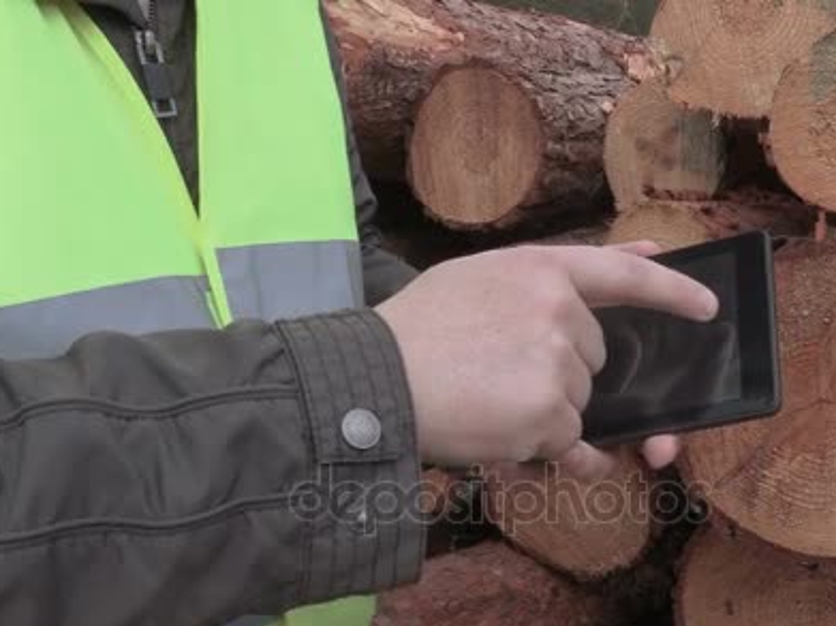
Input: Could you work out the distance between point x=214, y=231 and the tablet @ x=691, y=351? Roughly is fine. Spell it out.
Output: Twenty-eight centimetres.
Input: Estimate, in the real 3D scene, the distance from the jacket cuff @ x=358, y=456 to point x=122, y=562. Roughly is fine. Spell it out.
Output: Twelve centimetres.
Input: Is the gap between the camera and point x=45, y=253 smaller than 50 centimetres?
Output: No.
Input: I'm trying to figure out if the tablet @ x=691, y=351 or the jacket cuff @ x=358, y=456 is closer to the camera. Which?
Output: The jacket cuff.
